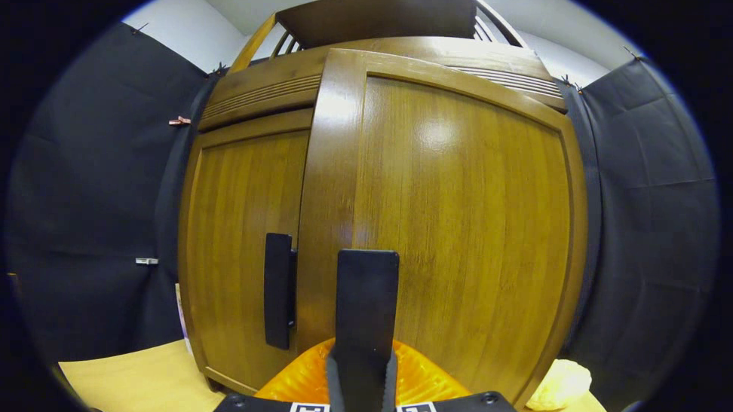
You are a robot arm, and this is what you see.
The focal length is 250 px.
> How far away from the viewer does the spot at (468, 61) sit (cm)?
about 24.2 cm
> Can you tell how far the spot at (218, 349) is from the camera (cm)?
about 26.2 cm
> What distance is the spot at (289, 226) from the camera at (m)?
about 0.260 m
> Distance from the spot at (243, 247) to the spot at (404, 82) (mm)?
about 269 mm
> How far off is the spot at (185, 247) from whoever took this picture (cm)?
about 28.6 cm
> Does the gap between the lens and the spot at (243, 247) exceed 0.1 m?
yep
